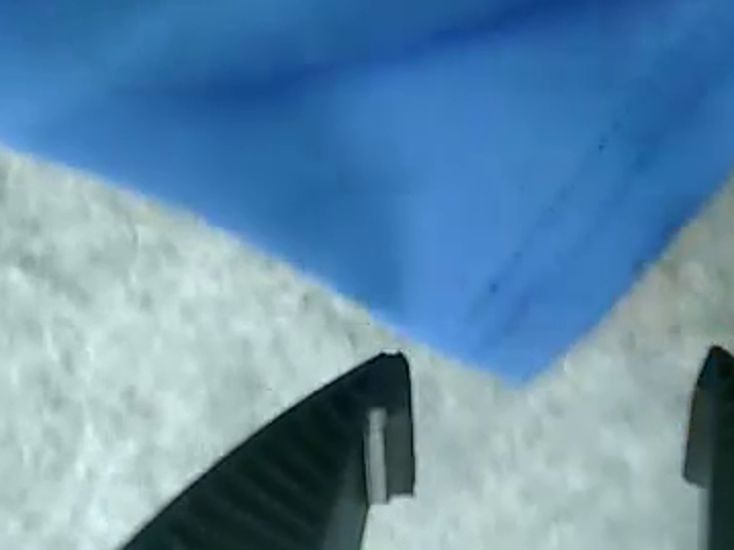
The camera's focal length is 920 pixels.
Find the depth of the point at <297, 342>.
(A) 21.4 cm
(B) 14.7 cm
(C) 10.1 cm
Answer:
(B)
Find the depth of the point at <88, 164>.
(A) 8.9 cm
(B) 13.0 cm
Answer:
(B)
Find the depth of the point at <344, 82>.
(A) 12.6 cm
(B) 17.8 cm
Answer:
(A)
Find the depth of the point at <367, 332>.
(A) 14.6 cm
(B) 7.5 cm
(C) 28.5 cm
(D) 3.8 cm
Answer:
(A)
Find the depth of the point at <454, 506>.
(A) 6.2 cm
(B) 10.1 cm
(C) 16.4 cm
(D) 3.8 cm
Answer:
(C)
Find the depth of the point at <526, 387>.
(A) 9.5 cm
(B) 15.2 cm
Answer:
(B)
